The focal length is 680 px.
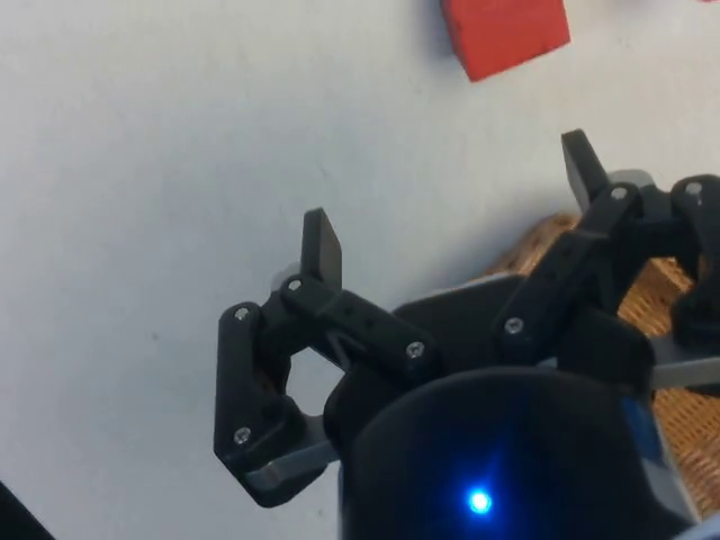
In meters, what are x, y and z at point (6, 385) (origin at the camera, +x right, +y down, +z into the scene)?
(-0.251, 0.073, 0.486)

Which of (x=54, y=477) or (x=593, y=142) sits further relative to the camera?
(x=54, y=477)

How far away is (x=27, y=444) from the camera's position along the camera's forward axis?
521mm

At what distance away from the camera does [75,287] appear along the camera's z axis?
0.44 metres

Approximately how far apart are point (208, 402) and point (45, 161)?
0.20 metres

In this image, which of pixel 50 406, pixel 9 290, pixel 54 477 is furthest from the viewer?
pixel 54 477

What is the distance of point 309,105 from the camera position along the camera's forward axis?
384mm

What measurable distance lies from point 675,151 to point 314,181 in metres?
0.22

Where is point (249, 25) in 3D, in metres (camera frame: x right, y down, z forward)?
(-0.059, -0.134, 0.359)

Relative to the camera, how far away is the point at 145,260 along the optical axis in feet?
1.43

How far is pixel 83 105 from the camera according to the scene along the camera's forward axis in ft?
1.24

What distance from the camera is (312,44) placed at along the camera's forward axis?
0.37 metres

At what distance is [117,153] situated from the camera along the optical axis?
15.54 inches

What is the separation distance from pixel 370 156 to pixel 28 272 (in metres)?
0.23

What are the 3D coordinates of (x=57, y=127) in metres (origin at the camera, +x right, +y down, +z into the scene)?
(-0.169, -0.086, 0.384)

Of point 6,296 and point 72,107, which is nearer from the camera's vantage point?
point 72,107

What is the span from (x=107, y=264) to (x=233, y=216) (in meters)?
0.09

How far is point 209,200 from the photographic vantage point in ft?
1.36

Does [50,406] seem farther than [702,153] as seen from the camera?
Yes

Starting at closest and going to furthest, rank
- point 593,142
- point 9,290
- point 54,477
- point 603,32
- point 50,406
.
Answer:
1. point 603,32
2. point 593,142
3. point 9,290
4. point 50,406
5. point 54,477

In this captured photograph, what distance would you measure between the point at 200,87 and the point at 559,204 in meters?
0.23

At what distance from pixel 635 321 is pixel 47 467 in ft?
1.48

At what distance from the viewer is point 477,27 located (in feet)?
1.03
